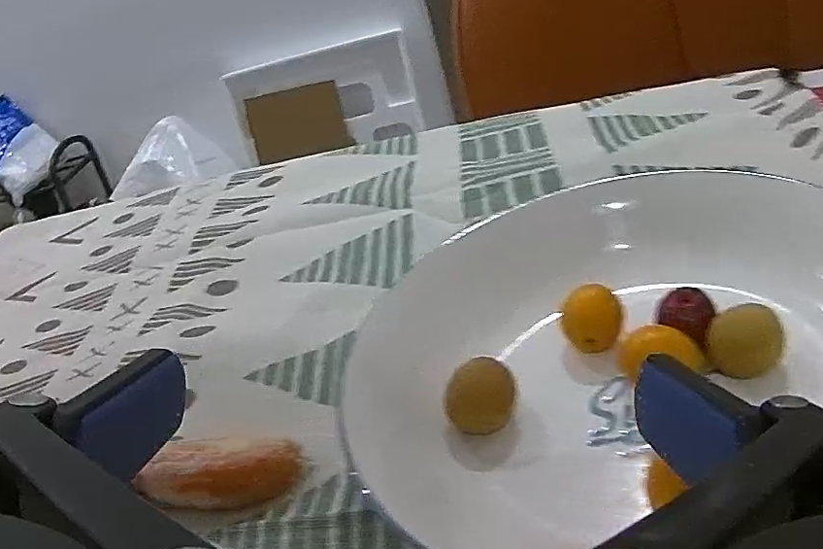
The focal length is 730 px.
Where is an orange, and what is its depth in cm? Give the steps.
Location: (592, 312)
Edges: (591, 284), (591, 353)
Size in the image = 353 − 284 = 69 px
True size ≈ 2.6 cm
Depth = focal length × true size / size in the image = 730 × 2.6 / 69 = 27.5 cm
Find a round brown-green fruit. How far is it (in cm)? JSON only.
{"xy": [743, 333], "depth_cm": 22.0}
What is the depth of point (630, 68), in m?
0.713
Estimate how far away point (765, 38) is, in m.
0.693
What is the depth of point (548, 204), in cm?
31.0
